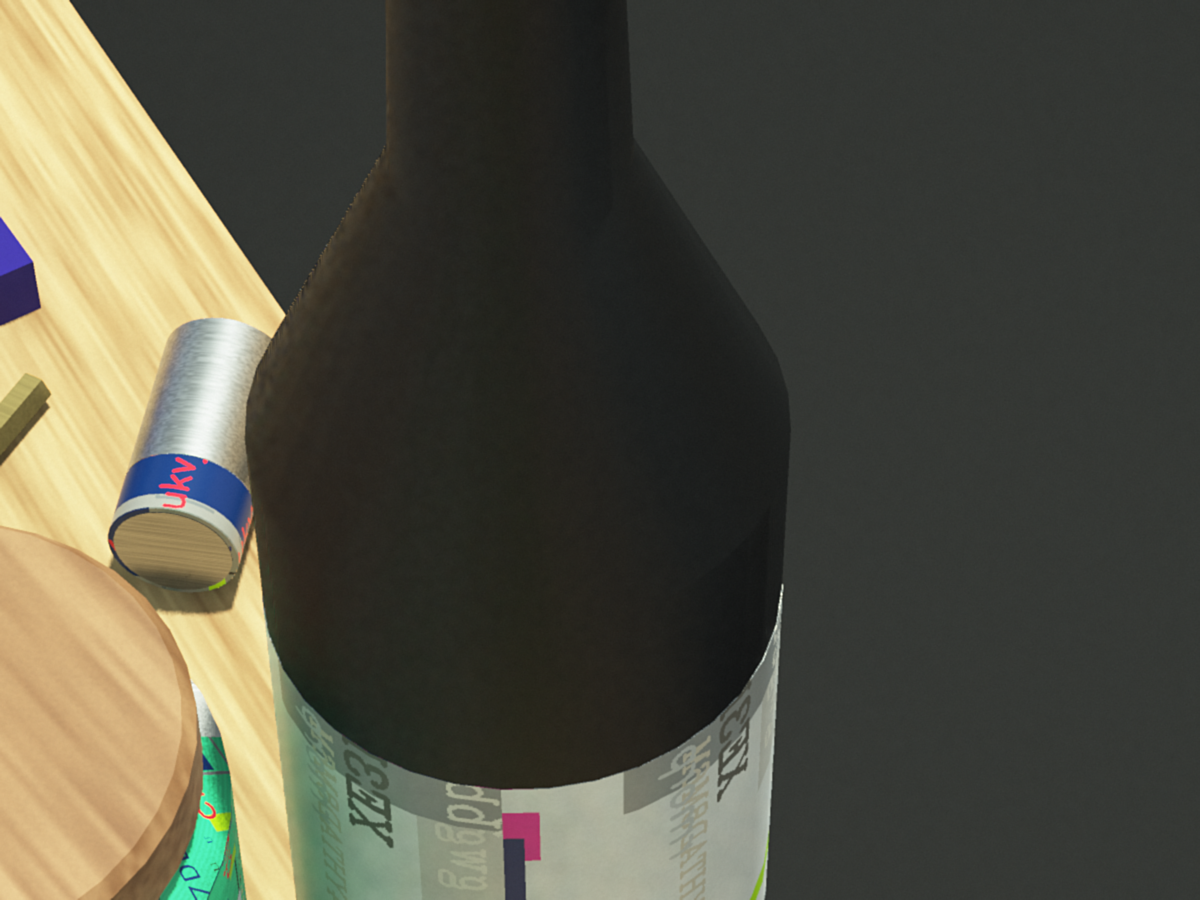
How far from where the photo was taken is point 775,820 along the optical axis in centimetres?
144.2

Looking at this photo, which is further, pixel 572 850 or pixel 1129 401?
pixel 1129 401

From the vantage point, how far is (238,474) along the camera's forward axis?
0.738 metres

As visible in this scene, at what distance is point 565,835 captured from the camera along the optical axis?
54.2 cm

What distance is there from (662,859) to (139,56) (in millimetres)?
1198

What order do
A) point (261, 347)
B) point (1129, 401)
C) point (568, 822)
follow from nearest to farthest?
point (568, 822)
point (261, 347)
point (1129, 401)

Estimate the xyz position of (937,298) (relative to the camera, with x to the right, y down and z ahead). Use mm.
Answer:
(143, -64, 1615)

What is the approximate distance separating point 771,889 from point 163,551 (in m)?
0.717

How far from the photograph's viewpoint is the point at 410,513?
500 mm

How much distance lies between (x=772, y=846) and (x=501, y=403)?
3.151 feet

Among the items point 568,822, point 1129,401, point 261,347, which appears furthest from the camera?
point 1129,401

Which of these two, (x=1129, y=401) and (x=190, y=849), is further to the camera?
(x=1129, y=401)

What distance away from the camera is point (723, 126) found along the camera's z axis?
1.681m

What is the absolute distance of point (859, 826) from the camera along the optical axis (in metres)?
1.440

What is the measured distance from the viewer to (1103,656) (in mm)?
1492

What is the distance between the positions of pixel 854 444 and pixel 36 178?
30.69 inches

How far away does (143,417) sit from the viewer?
75.1cm

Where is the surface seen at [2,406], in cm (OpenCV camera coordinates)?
(-12.1, -0.9, 76.7)

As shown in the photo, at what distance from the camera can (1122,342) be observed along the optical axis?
1598 mm

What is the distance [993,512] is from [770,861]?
0.637ft

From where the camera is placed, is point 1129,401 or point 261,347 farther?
point 1129,401

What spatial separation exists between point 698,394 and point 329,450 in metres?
0.050

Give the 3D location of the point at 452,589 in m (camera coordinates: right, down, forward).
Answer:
(-0.020, 0.018, 0.503)
